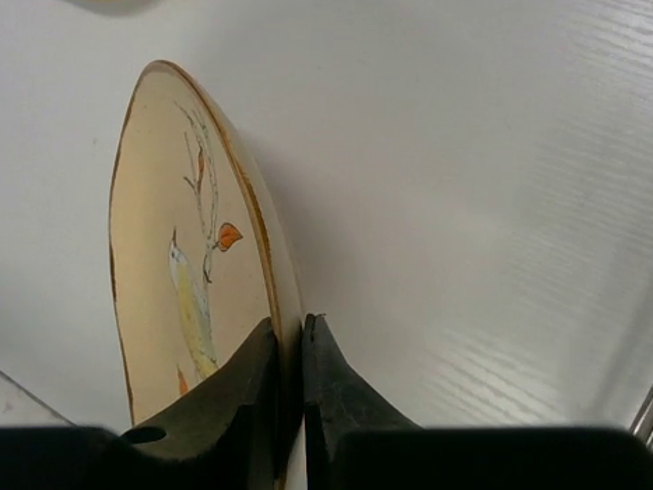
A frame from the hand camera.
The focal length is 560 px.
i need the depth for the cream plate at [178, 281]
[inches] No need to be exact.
9
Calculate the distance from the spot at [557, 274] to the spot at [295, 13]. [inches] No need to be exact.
7
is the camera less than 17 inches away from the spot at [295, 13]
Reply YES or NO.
YES
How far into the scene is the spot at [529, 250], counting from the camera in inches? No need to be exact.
9
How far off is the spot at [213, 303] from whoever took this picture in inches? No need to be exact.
7
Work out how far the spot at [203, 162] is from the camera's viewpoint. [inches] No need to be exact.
7
